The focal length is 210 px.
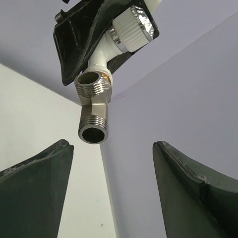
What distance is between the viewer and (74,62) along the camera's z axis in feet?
0.706

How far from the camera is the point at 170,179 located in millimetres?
107

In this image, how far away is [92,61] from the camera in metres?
0.204

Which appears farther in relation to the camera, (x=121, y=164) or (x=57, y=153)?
(x=121, y=164)

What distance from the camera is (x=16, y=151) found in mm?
625

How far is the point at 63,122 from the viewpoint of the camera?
85.7 cm

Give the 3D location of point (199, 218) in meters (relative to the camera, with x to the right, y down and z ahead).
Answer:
(0.027, 0.034, 0.072)

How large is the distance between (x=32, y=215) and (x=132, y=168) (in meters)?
0.829

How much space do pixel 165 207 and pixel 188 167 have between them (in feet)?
0.117

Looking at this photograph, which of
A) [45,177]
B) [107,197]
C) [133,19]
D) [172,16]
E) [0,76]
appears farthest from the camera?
[107,197]

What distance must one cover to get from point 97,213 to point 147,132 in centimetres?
37.1

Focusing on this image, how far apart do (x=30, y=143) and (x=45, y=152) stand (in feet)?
2.022

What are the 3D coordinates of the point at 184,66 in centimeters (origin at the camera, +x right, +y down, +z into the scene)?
(26.9, -21.7, 88.6)

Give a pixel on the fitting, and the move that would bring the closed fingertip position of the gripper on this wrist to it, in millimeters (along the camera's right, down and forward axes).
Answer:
[93,109], offset (-13, -24, 0)

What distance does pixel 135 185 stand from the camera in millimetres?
850

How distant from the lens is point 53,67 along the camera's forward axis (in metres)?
0.855

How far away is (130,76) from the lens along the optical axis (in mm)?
986

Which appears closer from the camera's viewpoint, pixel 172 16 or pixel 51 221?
pixel 51 221
